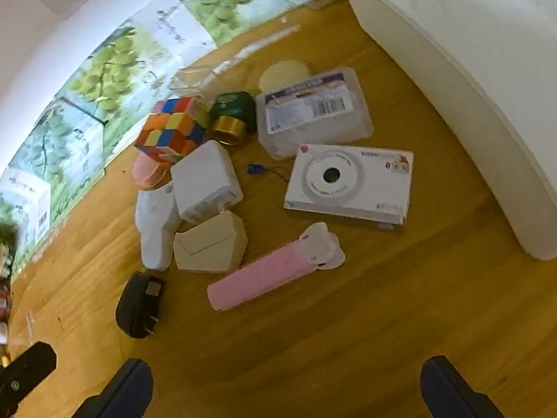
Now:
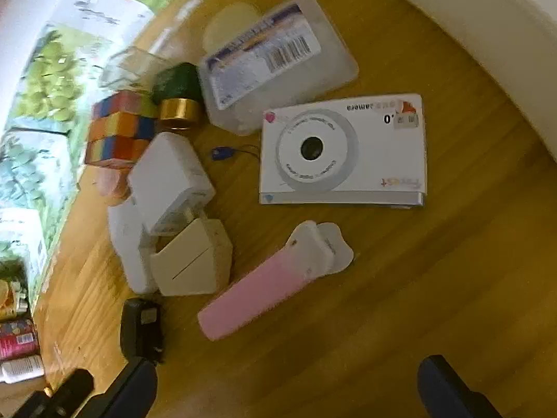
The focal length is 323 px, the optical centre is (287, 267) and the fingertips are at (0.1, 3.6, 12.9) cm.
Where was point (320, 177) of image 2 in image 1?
[334, 195]
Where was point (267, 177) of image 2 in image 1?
[293, 189]
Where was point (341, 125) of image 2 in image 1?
[355, 163]
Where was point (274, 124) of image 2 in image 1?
[306, 154]
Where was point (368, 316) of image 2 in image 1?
[348, 308]
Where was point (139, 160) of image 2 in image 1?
[186, 157]
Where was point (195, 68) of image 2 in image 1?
[253, 98]
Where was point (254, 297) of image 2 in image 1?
[264, 276]
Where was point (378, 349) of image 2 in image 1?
[352, 336]
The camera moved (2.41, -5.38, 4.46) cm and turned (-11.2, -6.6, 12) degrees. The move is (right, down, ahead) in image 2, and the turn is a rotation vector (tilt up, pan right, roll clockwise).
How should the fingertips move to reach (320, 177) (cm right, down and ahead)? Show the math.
In image 1: (334, 195)
Lens distortion: small
Corrected for the turn = (334, 195) rotated by (11.2, 6.6, -12) degrees = (353, 109)
Parallax in y = 109 − 177 = -68 px
Pixels from centre = 109 − 267 = -158 px
Depth = (focal length × move down − pixels from centre × move ahead) / parallax = (323 × (-5.38) − (-158) × 4.46) / (-68) = (-1737.74 − (-704.68)) / (-68) = -1033.06 / (-68) = 15.2 cm
Right of the camera = (x − centre x) × depth / focal length = (320 − 287) × 15.2 / 323 = 1.6 cm
Down from the camera = (y − centre y) × depth / focal length = (177 − 267) × 15.2 / 323 = -4.2 cm
From the fingertips = (right, down, depth) − fingertips = (1.6, -4.2, 15.2) − (0.1, 3.6, 12.9) = (1.5, -7.8, 2.3) cm
Between the fingers? no
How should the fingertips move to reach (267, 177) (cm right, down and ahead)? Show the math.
In image 1: (293, 189)
Lens distortion: small
Corrected for the turn = (293, 189) rotated by (11.2, 6.6, -12) degrees = (307, 114)
Parallax in y = 114 − 177 = -63 px
Pixels from centre = 114 − 267 = -153 px
Depth = (focal length × move down − pixels from centre × move ahead) / parallax = (323 × (-5.38) − (-153) × 4.46) / (-63) = (-1737.74 − (-682.38)) / (-63) = -1055.36 / (-63) = 16.8 cm
Right of the camera = (x − centre x) × depth / focal length = (267 − 287) × 16.8 / 323 = -1.0 cm
Down from the camera = (y − centre y) × depth / focal length = (177 − 267) × 16.8 / 323 = -4.7 cm
From the fingertips = (right, down, depth) − fingertips = (-1.0, -4.7, 16.8) − (0.1, 3.6, 12.9) = (-1.1, -8.3, 3.9) cm
Between the fingers? no
